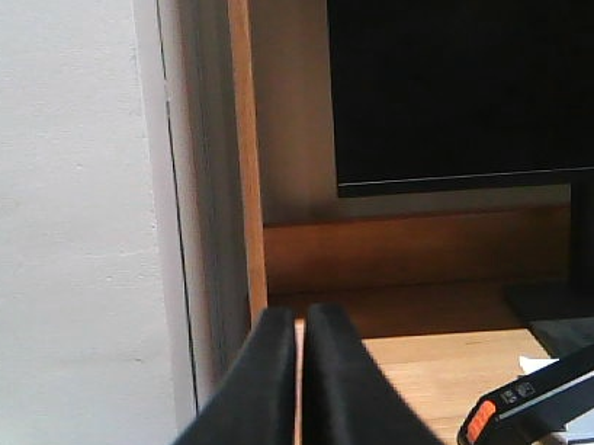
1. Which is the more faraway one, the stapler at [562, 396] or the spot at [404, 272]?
spot at [404, 272]
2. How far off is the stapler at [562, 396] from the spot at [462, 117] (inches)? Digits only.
9.6
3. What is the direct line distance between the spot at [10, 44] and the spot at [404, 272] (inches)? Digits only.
19.6
